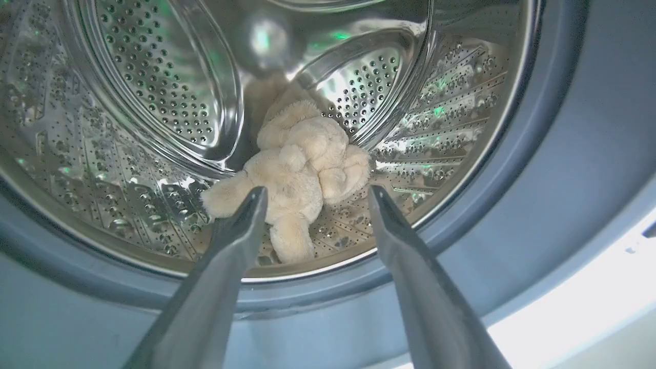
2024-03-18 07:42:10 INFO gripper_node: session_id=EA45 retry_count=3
Compare the depth of the plush laundry located at <302, 159> and point <260, 348>. Which is farther?
=> The plush laundry located at <302, 159>.
Quick one: depth of point <197, 81>? Report lengths in centimetres. A rough figure will do.
=> ~38 centimetres.
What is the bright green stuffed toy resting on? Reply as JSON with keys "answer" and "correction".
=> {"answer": "a perforated metal drum", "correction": "the stuffed toy is cream, not bright green"}
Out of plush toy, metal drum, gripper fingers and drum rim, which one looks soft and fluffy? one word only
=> Toy
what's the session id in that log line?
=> The session id is EA45.
Which has the lower depth value, point <559, 137> or point <503, 122>?
=> Point <559, 137>.
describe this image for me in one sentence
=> A cream plush toy lies in a shiny perforated metal washer drum, with two dark gripper fingers reaching in from the bottom of the frame.
